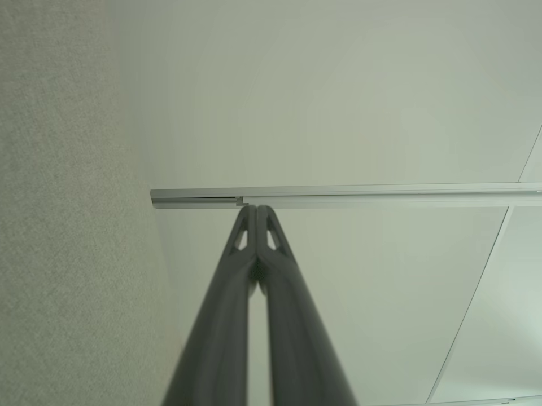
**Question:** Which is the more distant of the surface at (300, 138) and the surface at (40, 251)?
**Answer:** the surface at (300, 138)

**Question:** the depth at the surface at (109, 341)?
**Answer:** 28.0 centimeters

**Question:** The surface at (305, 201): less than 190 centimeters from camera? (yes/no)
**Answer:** yes

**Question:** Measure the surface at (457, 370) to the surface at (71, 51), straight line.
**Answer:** 151.8 centimeters

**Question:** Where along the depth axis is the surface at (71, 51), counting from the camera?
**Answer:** 23.5 centimeters

